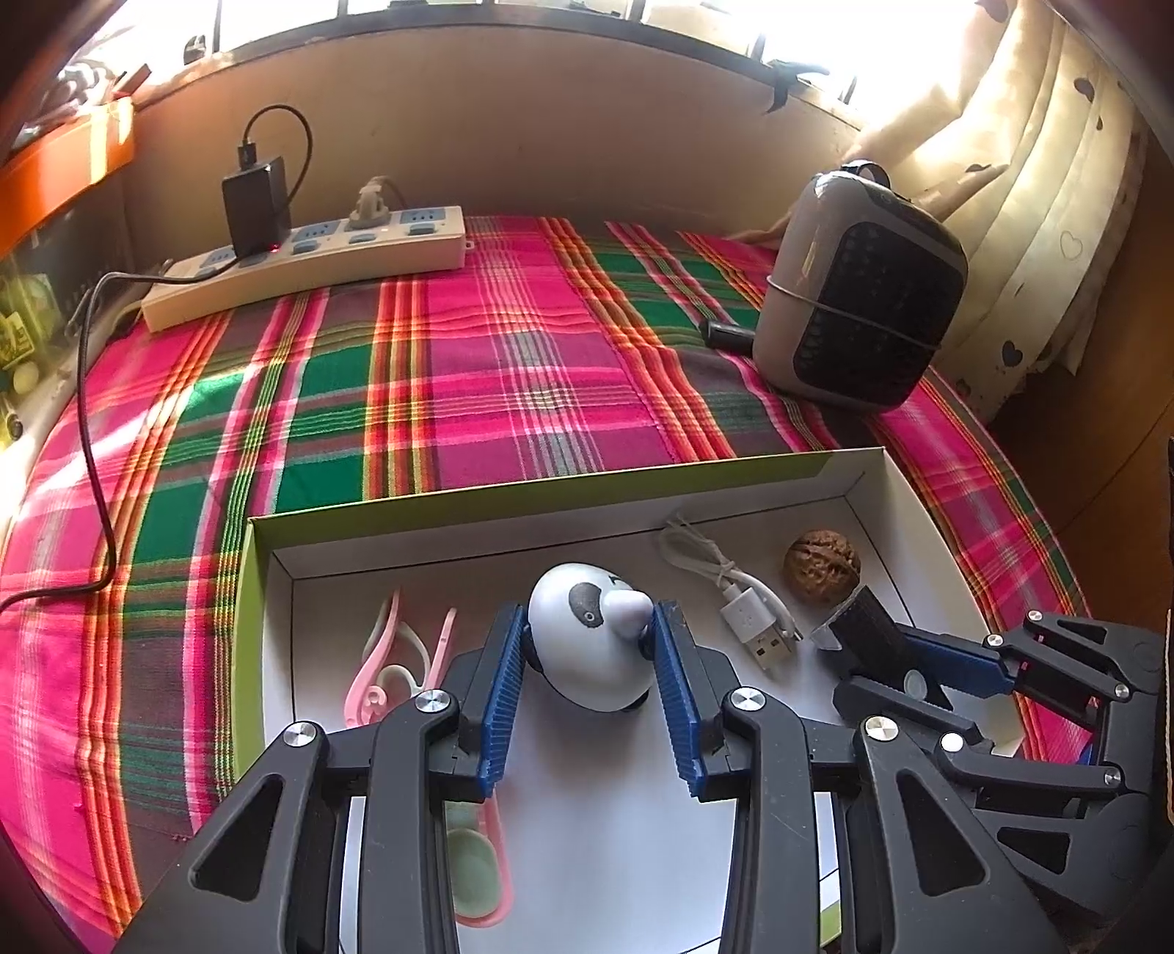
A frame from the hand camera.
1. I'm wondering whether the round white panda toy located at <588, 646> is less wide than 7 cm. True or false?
True.
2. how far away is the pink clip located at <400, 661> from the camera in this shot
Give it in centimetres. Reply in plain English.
The estimated depth of the pink clip located at <400, 661> from the camera is 11.1 cm.
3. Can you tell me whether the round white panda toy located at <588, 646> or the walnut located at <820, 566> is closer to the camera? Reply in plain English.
Checking the round white panda toy located at <588, 646> against the walnut located at <820, 566>, the one with less depth is the round white panda toy.
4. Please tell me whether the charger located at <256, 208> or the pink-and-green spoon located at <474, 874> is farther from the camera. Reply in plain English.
Depth comparison of the charger located at <256, 208> and the pink-and-green spoon located at <474, 874>: the farther is the charger.
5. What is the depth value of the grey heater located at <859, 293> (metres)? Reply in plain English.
The range from the camera to the grey heater located at <859, 293> is 0.177 m.
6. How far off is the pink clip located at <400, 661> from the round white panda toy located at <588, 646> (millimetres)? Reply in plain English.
The estimated distance from the pink clip located at <400, 661> to the round white panda toy located at <588, 646> is 52 mm.
